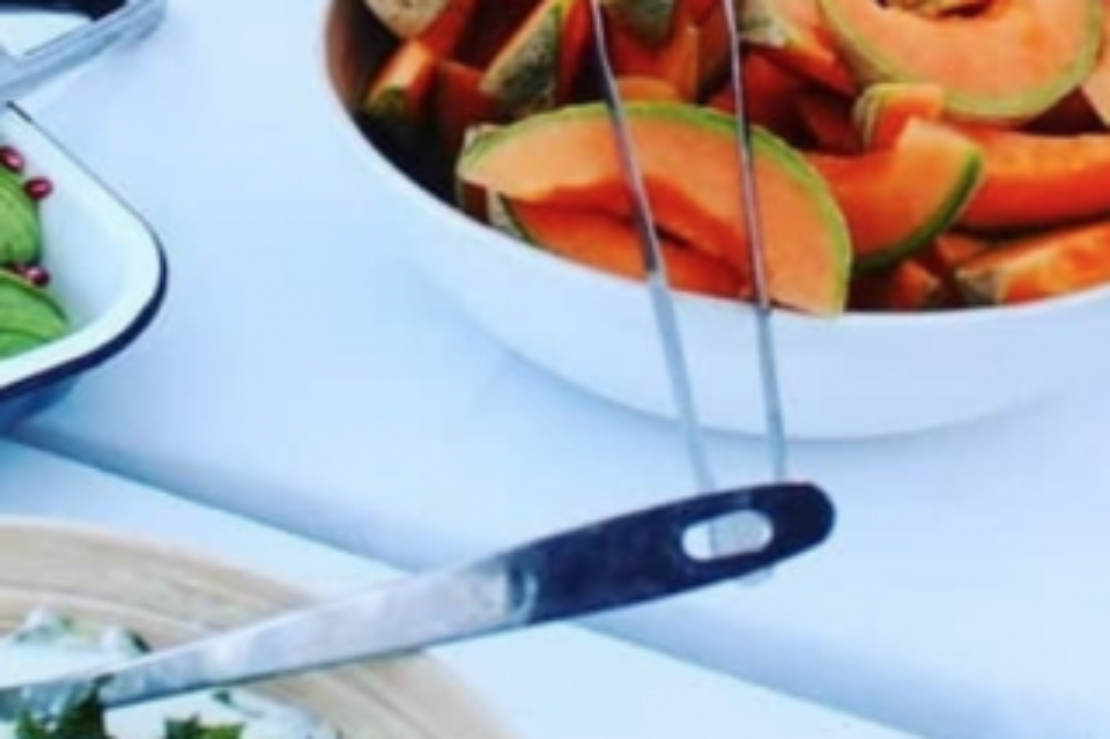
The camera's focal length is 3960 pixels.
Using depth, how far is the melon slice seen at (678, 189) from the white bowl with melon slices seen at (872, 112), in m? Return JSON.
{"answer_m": 0.07}
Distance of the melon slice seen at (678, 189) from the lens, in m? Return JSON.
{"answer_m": 1.27}
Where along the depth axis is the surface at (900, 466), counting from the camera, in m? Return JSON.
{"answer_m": 1.34}
